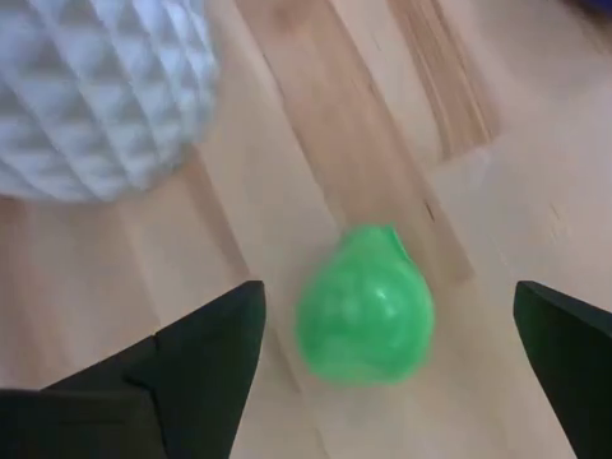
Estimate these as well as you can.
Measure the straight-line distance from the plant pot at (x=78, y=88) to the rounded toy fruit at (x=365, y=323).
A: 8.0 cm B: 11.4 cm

B

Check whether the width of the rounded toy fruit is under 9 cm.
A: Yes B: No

A

